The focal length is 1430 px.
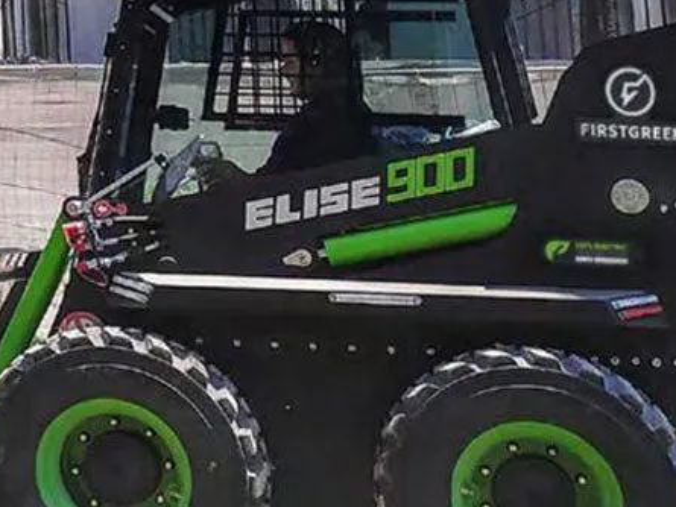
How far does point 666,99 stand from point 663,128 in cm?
10

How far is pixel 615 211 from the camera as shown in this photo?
16.8 feet

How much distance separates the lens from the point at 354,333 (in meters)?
5.33

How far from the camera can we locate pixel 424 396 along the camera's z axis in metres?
5.03

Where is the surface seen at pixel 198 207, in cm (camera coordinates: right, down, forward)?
(-53, -17, 538)

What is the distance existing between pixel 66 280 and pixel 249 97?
1.03 meters

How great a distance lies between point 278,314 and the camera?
5280 millimetres

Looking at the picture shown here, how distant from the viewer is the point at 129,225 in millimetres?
5497

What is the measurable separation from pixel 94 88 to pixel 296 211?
5.14 metres

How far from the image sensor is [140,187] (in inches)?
220

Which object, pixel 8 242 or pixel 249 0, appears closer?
pixel 249 0

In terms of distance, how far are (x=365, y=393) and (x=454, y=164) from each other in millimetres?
915

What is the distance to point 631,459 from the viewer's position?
4910 millimetres

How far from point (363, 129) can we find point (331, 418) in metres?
1.09

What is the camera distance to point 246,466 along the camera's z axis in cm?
511

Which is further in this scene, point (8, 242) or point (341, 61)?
point (8, 242)

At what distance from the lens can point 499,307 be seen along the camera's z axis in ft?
16.8

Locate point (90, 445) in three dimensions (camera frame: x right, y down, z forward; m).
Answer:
(-0.92, 0.71, 5.31)

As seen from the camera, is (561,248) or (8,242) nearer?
(561,248)

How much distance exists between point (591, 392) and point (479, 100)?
4.08 ft

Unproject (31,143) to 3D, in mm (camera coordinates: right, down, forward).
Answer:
(-2196, -786, 10074)
